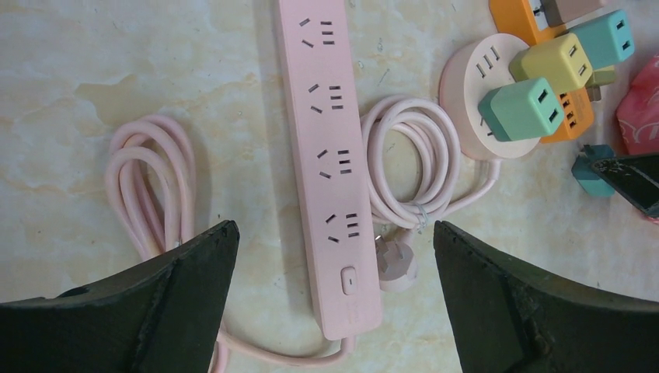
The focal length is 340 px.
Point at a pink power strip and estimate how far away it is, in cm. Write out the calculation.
Position in the image: (314, 43)
Edges: (296, 171), (365, 162)
Span in pixels = √((365 - 296)² + (171 - 162)²) = 70 px
True span ≈ 4.6 cm
Distance = focal length × true span / span in pixels = 340 × 4.6 / 70 = 22.3 cm
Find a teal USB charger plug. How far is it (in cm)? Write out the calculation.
Position in the image: (520, 109)
Edges: (514, 84), (528, 139)
Span in pixels = √((528 - 514)² + (139 - 84)²) = 57 px
True span ≈ 4.3 cm
Distance = focal length × true span / span in pixels = 340 × 4.3 / 57 = 25.6 cm
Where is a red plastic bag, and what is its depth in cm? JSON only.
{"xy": [637, 113], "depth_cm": 37.9}
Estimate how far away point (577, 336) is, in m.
0.061
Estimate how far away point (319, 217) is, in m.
0.214
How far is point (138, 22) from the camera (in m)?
0.198
